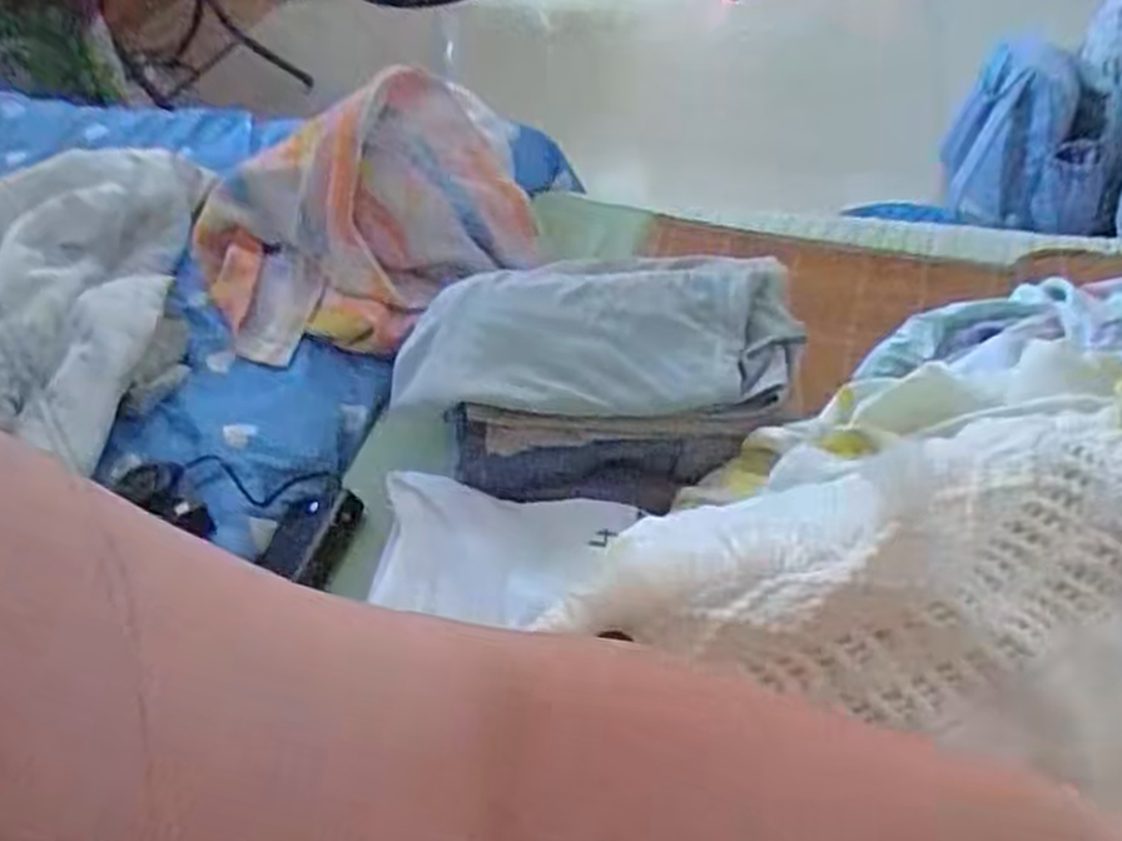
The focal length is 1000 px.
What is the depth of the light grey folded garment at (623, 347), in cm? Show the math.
Edge pixels: (406, 339), (804, 339)
Real size ~ 31.0 cm
Apparent size = 804 - 406 = 398 px
Distance = focal length * real size / apparent size = 1000 * 31.0 / 398 = 77.9 cm
